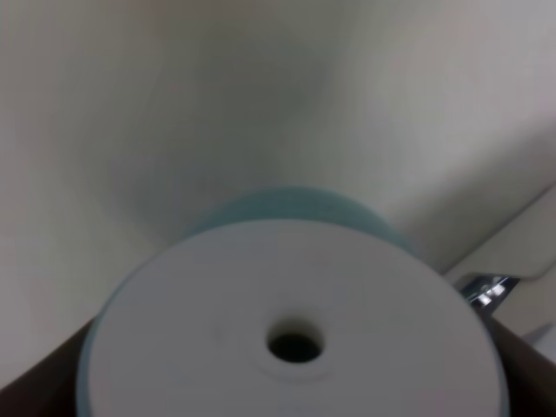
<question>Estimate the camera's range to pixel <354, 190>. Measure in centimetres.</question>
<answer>21.5</answer>
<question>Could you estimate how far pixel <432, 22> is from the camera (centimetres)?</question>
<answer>18.7</answer>
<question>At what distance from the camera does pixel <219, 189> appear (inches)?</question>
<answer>8.7</answer>
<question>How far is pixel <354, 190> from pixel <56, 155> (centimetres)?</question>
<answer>12.5</answer>
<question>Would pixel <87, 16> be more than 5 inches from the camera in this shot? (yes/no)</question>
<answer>Yes.</answer>
